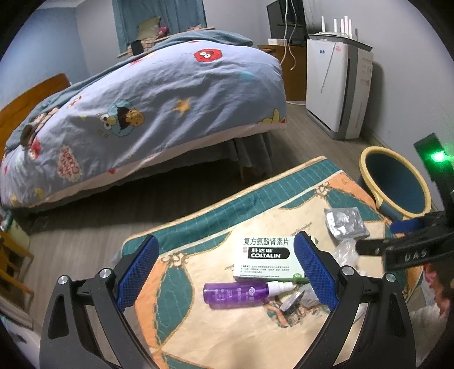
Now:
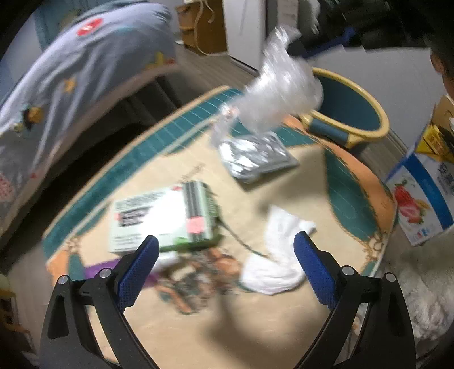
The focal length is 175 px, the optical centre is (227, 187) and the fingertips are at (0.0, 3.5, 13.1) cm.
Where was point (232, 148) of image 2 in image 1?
[334, 216]
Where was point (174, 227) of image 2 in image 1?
[294, 266]
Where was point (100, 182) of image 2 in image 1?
[219, 214]
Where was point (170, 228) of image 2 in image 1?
[291, 266]
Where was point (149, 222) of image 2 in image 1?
[275, 260]
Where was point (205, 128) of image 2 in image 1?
[311, 193]
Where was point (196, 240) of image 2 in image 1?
[306, 277]
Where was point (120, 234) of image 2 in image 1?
[248, 264]
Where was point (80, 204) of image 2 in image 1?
[194, 227]
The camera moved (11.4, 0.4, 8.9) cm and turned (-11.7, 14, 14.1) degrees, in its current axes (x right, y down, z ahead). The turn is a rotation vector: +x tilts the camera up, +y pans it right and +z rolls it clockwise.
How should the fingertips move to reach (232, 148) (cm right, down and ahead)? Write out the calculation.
Same point in image 1: (334, 216)
Lens distortion: too large to triangulate
Depth ≈ 21.6 cm
Right of the camera ≈ 0.7 cm
Down from the camera ≈ -5.0 cm
From the fingertips = (right, down, depth) - fingertips = (0.7, -5.0, 21.6) - (0.0, 3.5, 13.1) = (0.7, -8.5, 8.5) cm
Would closing now pinch that exact spot? no
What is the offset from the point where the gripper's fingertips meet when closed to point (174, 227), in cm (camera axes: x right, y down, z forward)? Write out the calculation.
Same point in image 1: (294, 266)
Lens distortion: too large to triangulate
Depth ≈ 17.6 cm
Right of the camera ≈ -5.5 cm
Down from the camera ≈ 4.2 cm
From the fingertips = (right, down, depth) - fingertips = (-5.5, 4.2, 17.6) - (0.0, 3.5, 13.1) = (-5.5, 0.7, 4.5) cm
Would closing now pinch that exact spot? no
